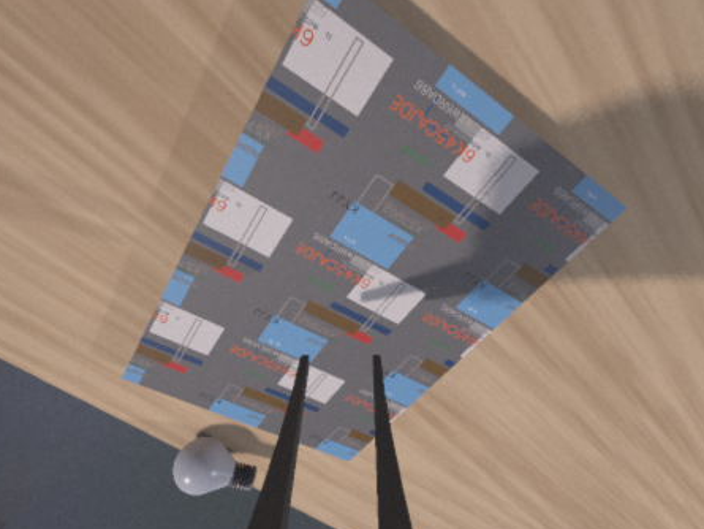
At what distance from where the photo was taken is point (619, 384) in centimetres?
21.2

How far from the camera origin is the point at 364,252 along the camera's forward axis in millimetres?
155

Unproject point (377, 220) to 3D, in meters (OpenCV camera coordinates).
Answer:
(0.010, -0.017, 0.147)

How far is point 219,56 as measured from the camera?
0.13 m

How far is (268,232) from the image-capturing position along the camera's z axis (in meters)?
0.15

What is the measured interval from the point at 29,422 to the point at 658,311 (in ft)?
6.33

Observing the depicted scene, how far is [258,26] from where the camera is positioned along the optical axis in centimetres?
12.2

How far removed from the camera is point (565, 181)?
0.14 meters

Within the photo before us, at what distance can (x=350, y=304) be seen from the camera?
16.9cm

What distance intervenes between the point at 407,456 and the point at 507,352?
10.3 cm

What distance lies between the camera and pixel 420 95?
12.3 centimetres

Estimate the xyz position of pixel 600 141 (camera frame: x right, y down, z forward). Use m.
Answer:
(0.093, -0.046, 0.141)

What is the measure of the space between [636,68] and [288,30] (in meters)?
0.12

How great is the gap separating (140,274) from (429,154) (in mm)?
135
